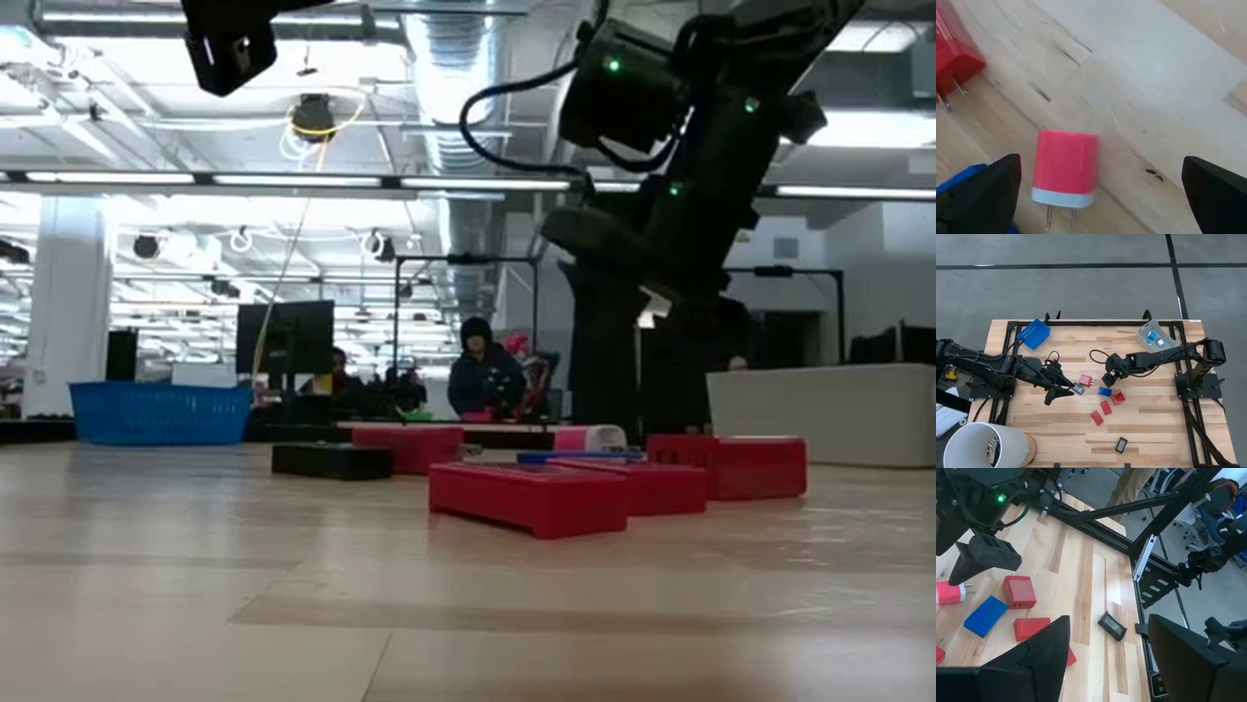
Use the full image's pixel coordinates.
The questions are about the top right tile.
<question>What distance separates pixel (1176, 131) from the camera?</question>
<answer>0.150 m</answer>
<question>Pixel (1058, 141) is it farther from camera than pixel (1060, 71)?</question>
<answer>No</answer>
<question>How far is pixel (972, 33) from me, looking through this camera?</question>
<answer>0.171 m</answer>
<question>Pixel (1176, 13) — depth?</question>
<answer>0.154 m</answer>
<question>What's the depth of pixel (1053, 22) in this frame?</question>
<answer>0.164 m</answer>
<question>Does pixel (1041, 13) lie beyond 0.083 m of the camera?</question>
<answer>Yes</answer>
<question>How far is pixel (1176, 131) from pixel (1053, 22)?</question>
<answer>0.094 m</answer>
